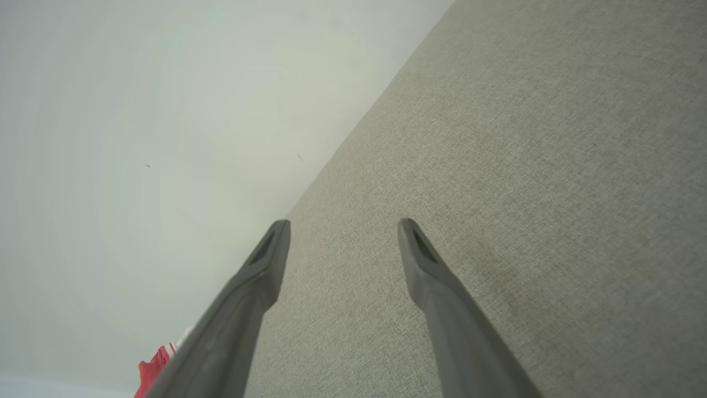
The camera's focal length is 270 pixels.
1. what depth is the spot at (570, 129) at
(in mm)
about 143 millimeters
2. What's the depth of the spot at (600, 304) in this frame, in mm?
about 105 millimeters
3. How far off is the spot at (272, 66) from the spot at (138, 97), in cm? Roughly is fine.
about 24 centimeters
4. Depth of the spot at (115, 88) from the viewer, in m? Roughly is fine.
about 0.44 meters
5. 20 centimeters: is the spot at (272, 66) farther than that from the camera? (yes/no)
yes
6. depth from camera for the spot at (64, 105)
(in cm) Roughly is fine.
about 44 centimeters
